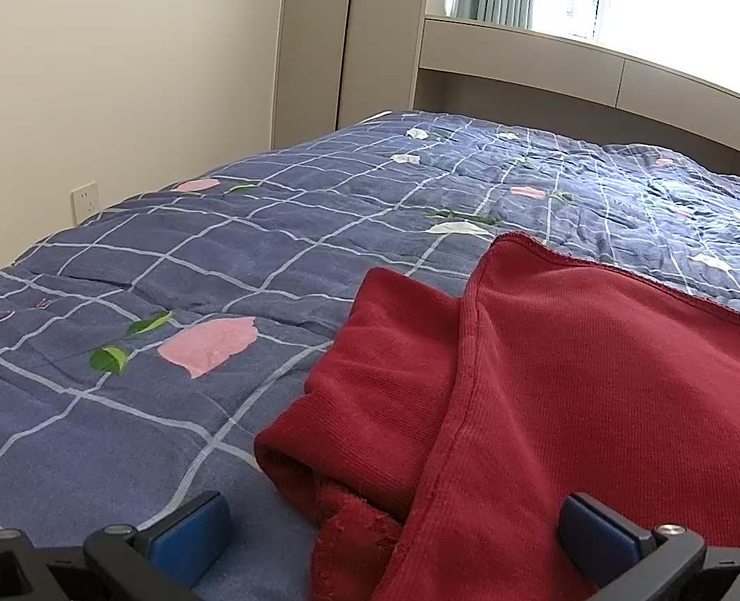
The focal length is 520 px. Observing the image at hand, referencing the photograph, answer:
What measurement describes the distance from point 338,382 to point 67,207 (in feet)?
3.931

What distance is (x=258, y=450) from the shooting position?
0.470 feet

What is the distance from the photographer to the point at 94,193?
45.52 inches

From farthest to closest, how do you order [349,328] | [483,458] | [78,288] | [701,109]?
[701,109], [78,288], [349,328], [483,458]

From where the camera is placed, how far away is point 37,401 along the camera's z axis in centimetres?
17.0

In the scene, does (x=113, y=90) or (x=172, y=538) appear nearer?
(x=172, y=538)

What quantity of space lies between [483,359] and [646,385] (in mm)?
64

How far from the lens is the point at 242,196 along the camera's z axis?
0.407 meters

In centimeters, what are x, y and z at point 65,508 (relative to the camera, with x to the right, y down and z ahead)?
(-9.2, 5.8, 12.5)

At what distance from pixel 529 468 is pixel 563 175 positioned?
642mm

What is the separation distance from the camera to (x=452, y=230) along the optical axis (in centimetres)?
38.5

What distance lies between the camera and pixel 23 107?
877mm

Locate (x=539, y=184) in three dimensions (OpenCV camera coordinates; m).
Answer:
(0.207, -0.149, 0.605)

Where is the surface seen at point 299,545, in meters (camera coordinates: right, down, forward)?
(-0.019, 0.064, 0.125)

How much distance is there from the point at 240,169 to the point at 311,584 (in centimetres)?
46.2

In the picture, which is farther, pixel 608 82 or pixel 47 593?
pixel 608 82

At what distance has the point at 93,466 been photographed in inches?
5.60

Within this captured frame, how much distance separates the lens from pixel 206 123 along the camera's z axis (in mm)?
1517

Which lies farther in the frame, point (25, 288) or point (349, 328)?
point (25, 288)

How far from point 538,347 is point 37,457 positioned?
19.0cm

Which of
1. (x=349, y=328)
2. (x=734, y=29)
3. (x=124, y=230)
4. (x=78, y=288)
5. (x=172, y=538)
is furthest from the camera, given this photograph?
(x=734, y=29)

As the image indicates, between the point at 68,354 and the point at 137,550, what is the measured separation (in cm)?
14.7

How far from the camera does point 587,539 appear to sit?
107 mm
